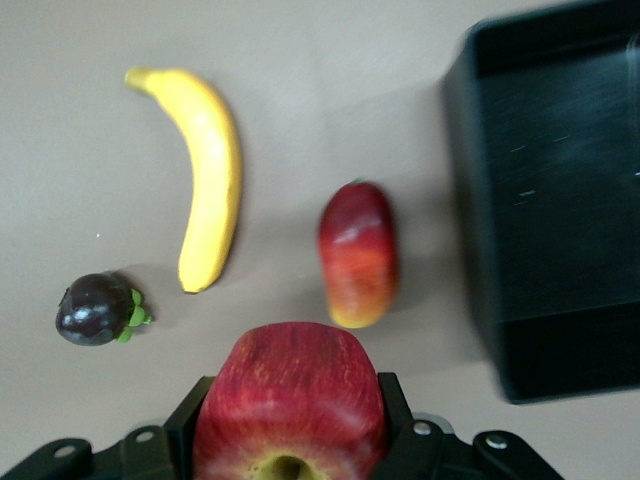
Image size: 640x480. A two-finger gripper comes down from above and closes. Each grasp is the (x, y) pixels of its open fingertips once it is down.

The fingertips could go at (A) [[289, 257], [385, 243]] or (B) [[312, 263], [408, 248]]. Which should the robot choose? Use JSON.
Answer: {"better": "B", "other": "finger_hits_object"}

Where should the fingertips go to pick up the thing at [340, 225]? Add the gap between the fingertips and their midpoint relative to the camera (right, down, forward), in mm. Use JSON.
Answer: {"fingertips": [[309, 262], [410, 247]], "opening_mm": 83, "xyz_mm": [30, 8, 317]}

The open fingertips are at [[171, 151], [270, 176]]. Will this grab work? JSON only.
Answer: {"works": true}

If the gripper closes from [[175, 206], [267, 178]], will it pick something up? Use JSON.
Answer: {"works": true}

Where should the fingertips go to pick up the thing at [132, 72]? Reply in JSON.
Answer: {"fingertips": [[190, 178], [255, 162]]}

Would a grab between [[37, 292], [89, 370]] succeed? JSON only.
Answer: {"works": false, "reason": "misses"}

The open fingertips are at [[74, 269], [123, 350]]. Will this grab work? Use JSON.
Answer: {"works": true}

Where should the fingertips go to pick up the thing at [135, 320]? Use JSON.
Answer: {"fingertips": [[86, 265], [116, 349]]}

